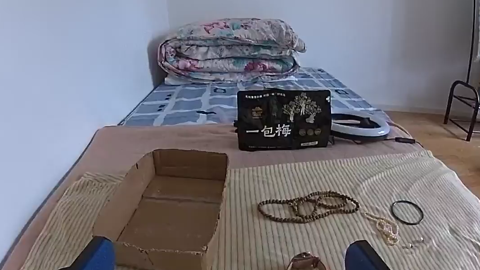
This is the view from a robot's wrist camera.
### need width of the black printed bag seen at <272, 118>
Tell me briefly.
Best guess: 14.6 centimetres.

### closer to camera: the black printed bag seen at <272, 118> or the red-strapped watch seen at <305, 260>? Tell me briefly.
The red-strapped watch is the nearer one.

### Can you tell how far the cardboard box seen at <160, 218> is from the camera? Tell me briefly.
Roughly 46.0 centimetres from the viewpoint.

